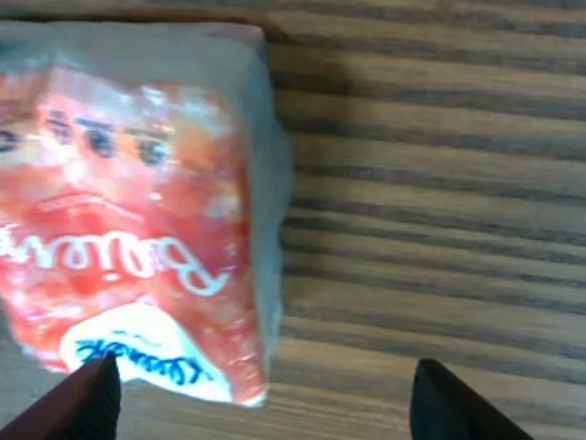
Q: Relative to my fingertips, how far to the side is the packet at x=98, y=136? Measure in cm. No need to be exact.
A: left 2
